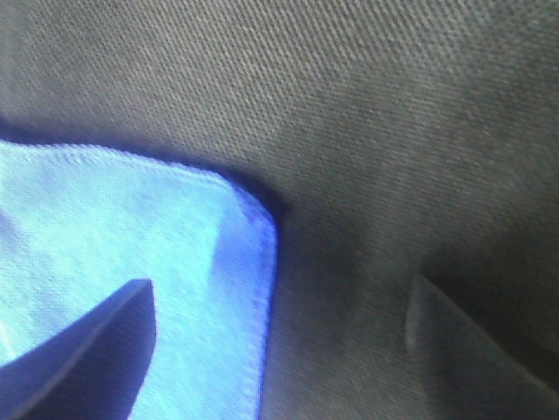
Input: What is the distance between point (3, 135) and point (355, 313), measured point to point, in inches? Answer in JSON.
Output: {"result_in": 5.6}
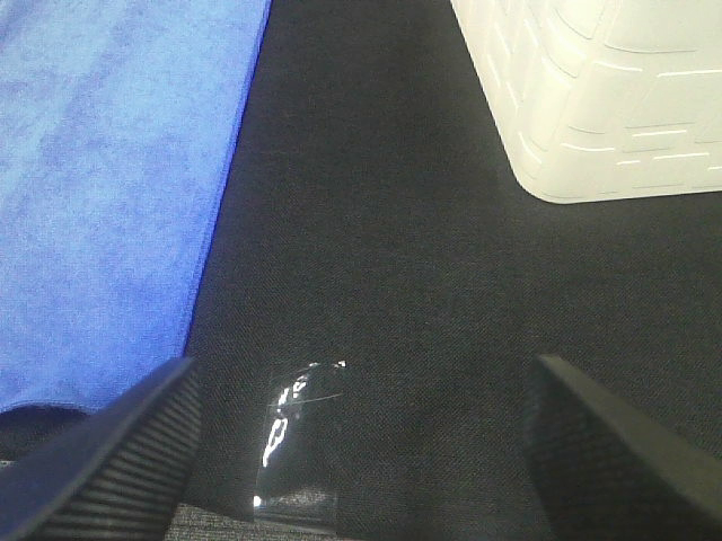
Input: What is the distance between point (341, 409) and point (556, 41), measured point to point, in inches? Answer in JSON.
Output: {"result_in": 10.1}
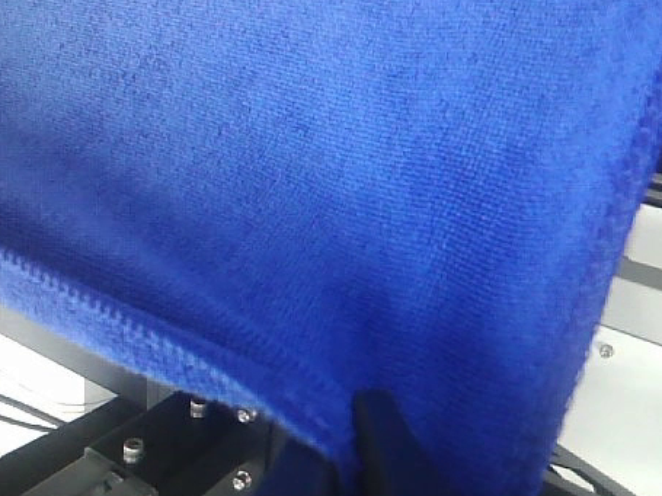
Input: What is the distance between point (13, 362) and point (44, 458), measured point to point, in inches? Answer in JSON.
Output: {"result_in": 31.1}
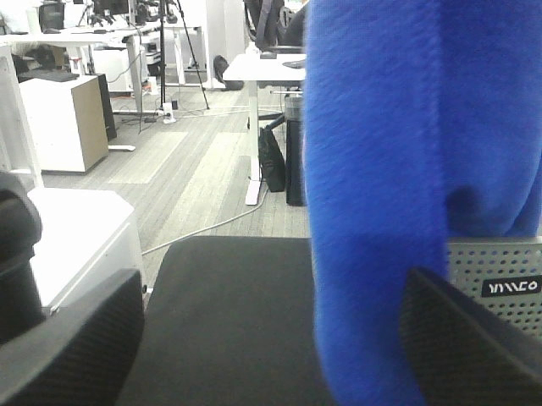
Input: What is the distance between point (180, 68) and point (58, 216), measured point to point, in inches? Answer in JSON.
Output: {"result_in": 147.7}
